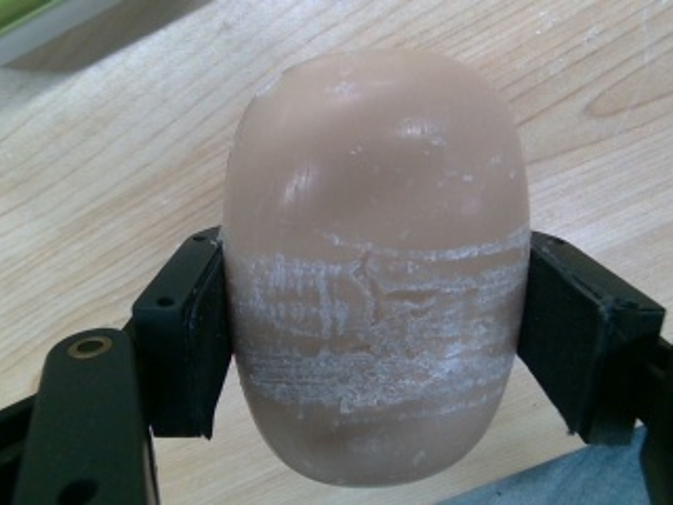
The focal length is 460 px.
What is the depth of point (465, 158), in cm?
6.3
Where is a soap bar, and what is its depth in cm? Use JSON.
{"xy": [377, 228], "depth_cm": 6.3}
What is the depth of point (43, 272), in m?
0.156
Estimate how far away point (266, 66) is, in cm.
13.4
